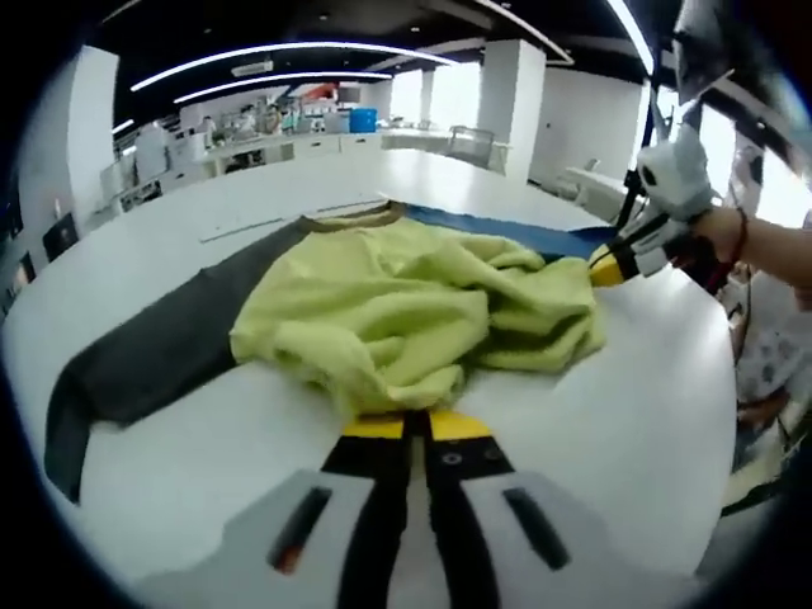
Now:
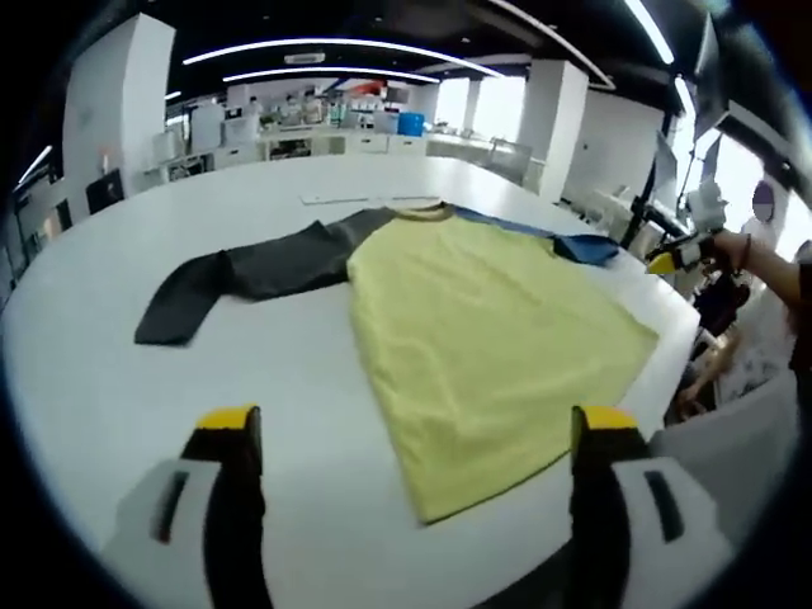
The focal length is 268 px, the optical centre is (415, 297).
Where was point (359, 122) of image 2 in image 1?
[313, 127]
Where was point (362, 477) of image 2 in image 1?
out of view
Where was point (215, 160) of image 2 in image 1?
[162, 187]
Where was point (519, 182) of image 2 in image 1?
[484, 166]
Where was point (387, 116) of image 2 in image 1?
[338, 116]
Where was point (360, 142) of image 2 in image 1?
[310, 146]
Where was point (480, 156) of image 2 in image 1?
[439, 146]
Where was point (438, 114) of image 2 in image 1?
[393, 110]
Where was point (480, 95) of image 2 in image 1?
[434, 86]
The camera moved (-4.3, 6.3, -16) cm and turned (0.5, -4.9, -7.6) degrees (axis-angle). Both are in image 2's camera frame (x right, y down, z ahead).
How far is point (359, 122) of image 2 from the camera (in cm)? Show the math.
In image 1: (313, 127)
Lens distortion: too large to triangulate
Depth by eye: about 463.2 cm
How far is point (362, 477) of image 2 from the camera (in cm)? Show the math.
In image 1: out of view, so can't triangulate
Depth by eye: about 13.3 cm
